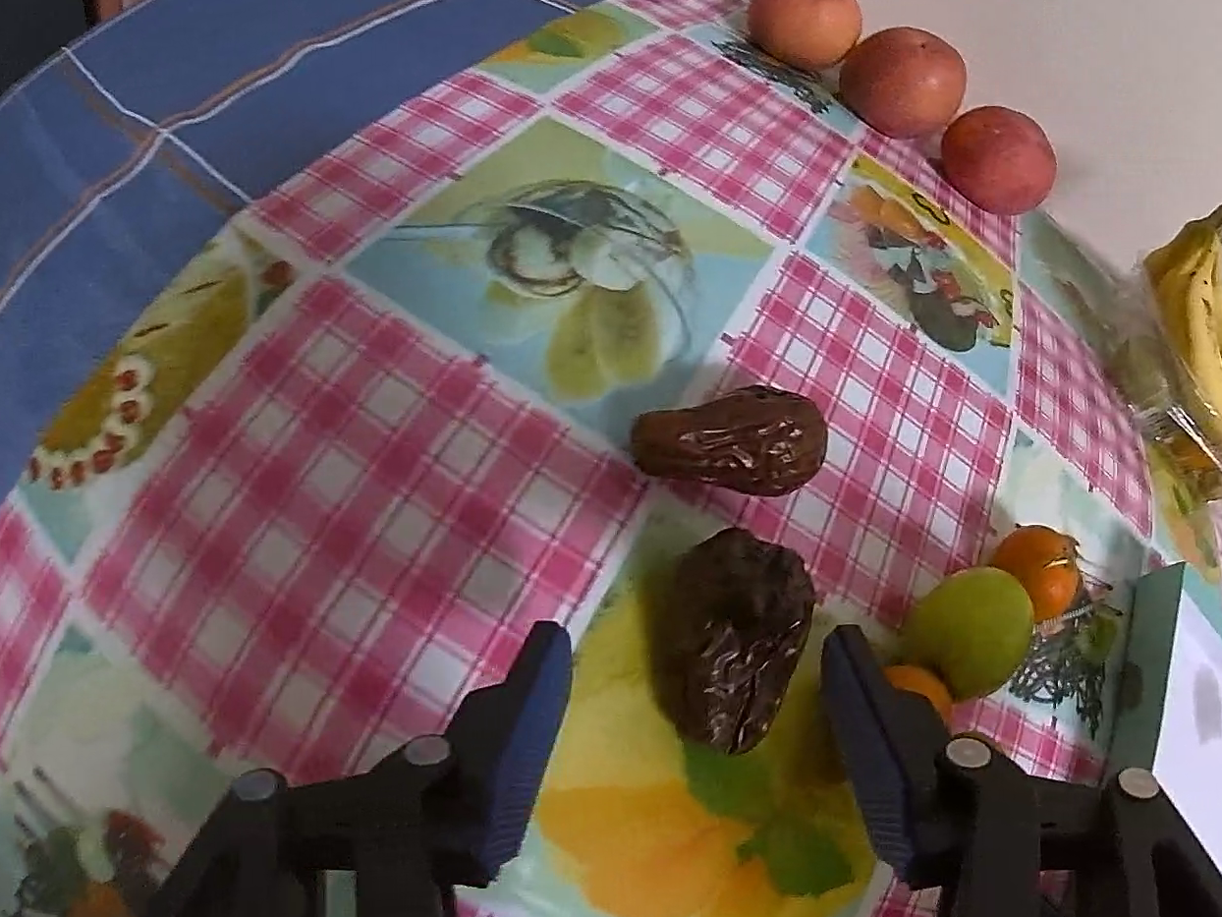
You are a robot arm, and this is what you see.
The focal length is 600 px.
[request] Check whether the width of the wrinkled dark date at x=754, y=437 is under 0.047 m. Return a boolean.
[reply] true
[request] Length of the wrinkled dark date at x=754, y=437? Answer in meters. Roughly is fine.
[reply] about 0.05 m
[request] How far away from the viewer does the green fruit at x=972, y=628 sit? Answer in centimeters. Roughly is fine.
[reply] about 15 cm
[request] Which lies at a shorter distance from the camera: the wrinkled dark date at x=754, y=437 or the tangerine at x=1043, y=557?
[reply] the wrinkled dark date
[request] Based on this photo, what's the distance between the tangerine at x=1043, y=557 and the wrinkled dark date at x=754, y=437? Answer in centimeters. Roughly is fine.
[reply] about 12 cm
